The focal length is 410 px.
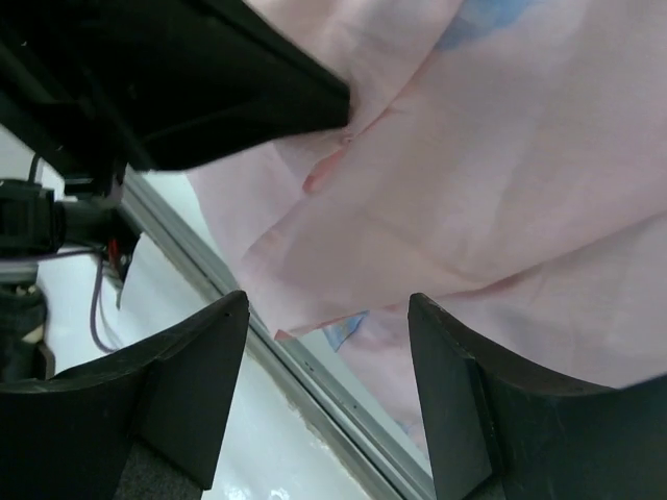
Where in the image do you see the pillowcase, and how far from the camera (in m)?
(469, 178), 0.168 m

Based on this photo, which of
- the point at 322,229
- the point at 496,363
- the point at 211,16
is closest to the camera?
the point at 496,363

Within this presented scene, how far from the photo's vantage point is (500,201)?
0.536ft

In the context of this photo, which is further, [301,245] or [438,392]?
[301,245]

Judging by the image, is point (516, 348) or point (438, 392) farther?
point (516, 348)

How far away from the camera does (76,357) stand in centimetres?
64.4

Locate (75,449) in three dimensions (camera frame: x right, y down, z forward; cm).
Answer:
(-3.8, 2.8, 5.7)

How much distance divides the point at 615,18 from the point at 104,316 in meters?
0.64

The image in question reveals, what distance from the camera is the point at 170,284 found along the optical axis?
44.3cm

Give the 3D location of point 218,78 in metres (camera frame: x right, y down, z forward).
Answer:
(-0.041, -0.056, 0.135)

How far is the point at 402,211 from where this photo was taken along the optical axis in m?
0.18

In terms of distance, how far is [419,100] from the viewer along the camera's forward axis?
0.547 feet

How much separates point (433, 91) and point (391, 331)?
0.16m

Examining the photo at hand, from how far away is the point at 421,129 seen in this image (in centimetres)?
16.9

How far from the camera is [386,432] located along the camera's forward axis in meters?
0.28

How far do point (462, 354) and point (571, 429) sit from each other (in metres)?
0.04

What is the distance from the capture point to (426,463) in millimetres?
266

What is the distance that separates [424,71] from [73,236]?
500 mm
